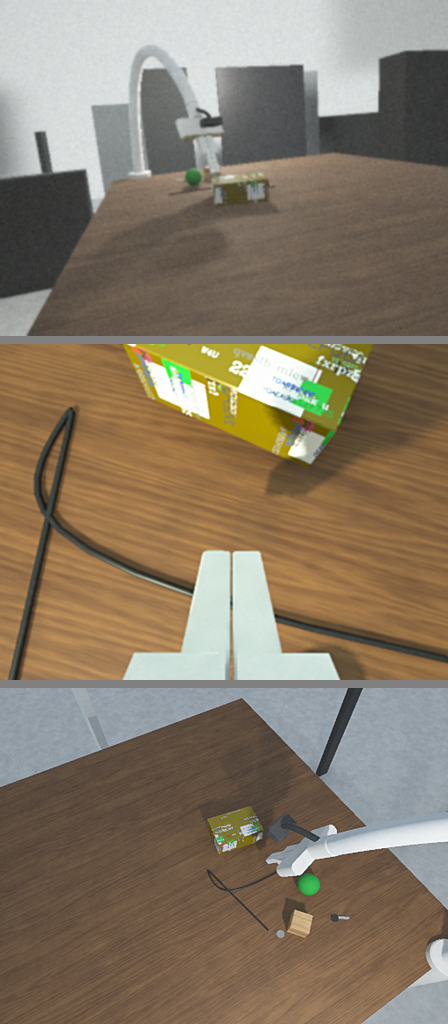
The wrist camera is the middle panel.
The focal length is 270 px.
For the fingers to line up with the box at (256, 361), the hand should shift 1.4 cm right.
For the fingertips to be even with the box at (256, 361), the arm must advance 5.2 cm.
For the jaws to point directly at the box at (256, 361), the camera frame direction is up.
